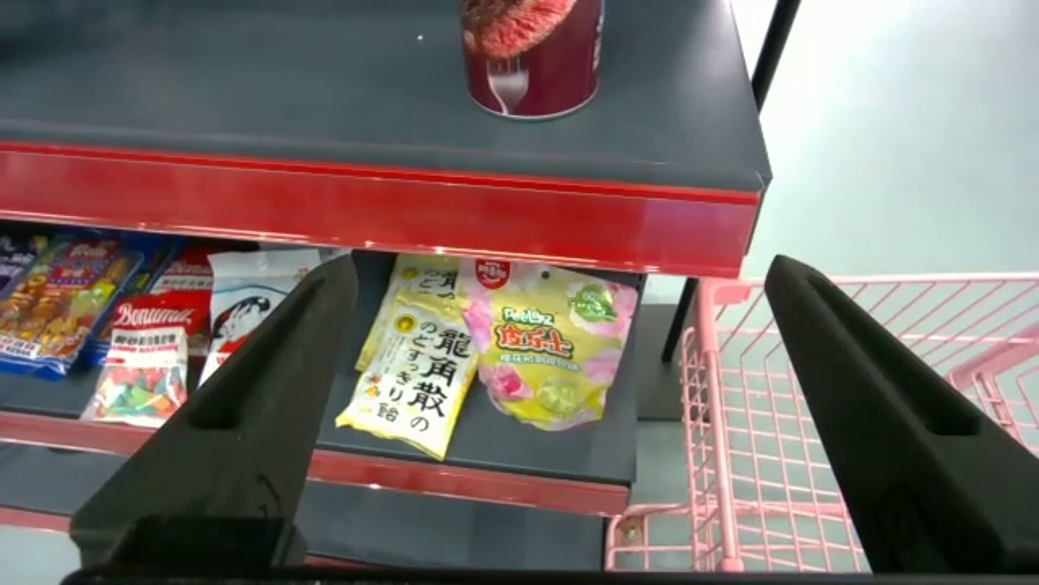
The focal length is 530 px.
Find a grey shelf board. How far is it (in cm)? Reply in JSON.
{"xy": [301, 80], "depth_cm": 28.2}
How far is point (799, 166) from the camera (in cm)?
164.9
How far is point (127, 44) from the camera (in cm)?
31.9
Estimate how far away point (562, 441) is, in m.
0.590
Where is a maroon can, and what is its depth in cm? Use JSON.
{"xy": [531, 39], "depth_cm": 21.9}
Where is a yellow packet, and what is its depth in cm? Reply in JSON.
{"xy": [546, 314], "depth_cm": 49.6}
